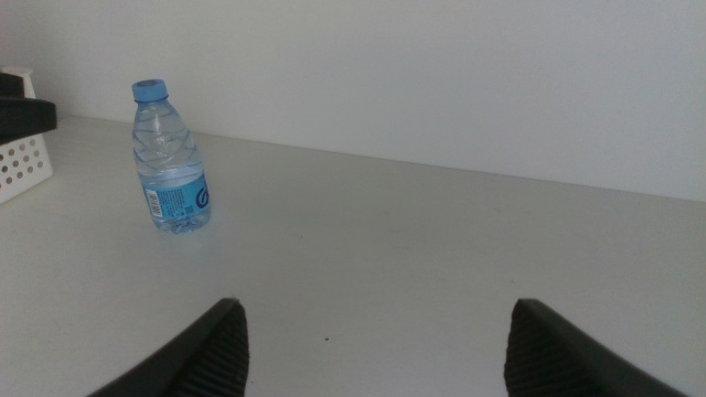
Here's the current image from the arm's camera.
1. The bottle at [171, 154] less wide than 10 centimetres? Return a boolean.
true
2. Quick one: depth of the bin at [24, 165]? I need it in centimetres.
I'd say 65.0 centimetres.
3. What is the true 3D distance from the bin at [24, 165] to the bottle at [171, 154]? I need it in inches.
Around 10.6 inches, point to point.
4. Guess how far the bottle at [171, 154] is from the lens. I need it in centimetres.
It's 51.9 centimetres away.
